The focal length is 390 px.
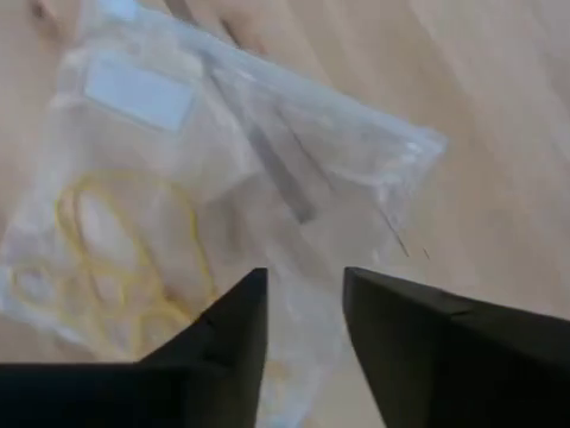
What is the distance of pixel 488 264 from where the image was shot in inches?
7.04

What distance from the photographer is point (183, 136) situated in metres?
0.17

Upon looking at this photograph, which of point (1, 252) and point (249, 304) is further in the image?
point (1, 252)

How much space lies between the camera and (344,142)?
0.17 metres

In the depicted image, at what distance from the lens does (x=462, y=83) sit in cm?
17.0

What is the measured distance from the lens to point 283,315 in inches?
7.22

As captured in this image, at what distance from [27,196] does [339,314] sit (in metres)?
0.16

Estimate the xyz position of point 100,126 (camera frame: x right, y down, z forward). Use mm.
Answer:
(-86, -40, 174)

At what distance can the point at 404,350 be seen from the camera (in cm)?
7.9

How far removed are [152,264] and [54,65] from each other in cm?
10.2

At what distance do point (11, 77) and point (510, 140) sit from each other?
0.23 meters

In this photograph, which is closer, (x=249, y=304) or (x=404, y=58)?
(x=249, y=304)

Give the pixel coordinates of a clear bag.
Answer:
[241,155]

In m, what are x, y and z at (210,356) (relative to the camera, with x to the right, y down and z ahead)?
(-0.012, 0.022, 0.060)

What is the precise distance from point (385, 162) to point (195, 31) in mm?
102

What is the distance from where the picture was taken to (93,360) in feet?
0.62

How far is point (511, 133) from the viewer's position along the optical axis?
0.17 m
